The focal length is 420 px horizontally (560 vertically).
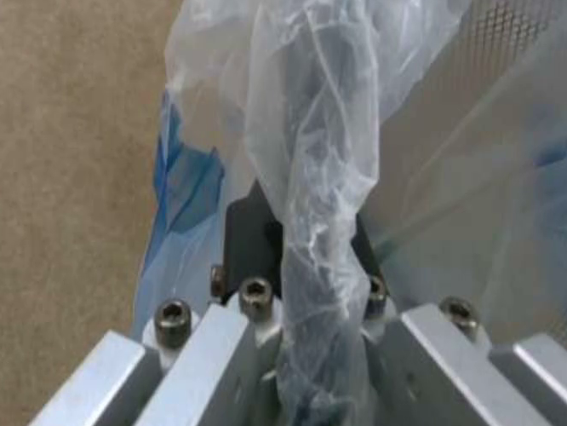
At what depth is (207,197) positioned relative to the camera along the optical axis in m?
0.18

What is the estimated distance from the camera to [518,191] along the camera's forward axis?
203 mm

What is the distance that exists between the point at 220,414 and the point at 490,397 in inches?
1.88

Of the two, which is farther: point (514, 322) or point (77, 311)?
point (77, 311)

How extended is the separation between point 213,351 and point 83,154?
356 mm

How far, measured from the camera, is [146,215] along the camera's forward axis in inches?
15.06

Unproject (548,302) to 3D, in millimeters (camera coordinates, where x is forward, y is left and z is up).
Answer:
(206, -124, -31)

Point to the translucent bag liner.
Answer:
[314,141]

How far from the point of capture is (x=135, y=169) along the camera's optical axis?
0.39 m

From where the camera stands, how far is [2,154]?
36.1cm

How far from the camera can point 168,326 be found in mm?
93

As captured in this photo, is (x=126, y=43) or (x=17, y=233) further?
(x=126, y=43)

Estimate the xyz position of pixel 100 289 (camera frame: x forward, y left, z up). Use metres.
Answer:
(0.352, 0.162, -0.051)

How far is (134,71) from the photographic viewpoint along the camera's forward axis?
0.42 meters

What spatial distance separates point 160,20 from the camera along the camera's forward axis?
451 millimetres

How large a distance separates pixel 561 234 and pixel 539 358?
0.459 feet

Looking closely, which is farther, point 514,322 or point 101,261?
point 101,261
